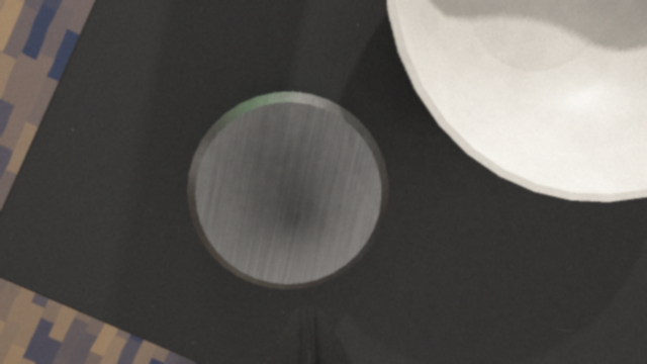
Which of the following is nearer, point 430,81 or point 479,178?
point 430,81

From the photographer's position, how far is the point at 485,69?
9.07 inches

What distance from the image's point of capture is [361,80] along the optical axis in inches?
9.16

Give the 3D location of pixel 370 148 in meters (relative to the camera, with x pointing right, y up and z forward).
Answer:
(0.019, 0.014, 0.203)

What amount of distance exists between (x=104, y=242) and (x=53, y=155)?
47 millimetres

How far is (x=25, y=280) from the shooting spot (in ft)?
0.777

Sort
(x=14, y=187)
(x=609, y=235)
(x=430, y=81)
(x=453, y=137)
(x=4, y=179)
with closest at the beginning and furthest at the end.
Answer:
(x=453, y=137)
(x=430, y=81)
(x=14, y=187)
(x=609, y=235)
(x=4, y=179)

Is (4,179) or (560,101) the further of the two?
(4,179)

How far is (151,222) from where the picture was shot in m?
0.237

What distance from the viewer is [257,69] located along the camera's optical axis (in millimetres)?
228

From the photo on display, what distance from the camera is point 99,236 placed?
0.236 meters

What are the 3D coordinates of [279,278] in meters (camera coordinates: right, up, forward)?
(-0.019, -0.041, 0.209)

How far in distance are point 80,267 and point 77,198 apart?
0.111 ft

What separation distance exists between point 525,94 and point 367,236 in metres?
0.103

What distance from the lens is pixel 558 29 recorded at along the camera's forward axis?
0.231 meters

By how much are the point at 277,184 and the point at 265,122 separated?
1.01 inches

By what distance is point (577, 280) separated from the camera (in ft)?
0.848
